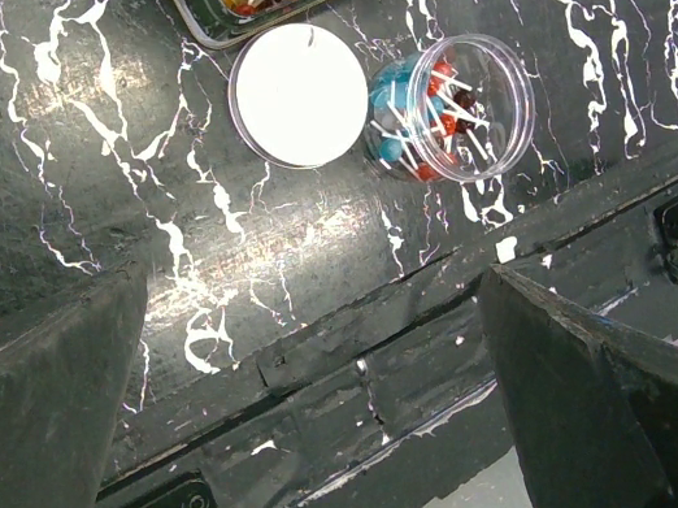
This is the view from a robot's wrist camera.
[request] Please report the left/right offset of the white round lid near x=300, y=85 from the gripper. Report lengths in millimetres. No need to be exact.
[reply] left by 9
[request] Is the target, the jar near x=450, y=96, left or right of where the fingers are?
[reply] right
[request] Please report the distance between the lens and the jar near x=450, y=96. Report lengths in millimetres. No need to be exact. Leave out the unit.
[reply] 372
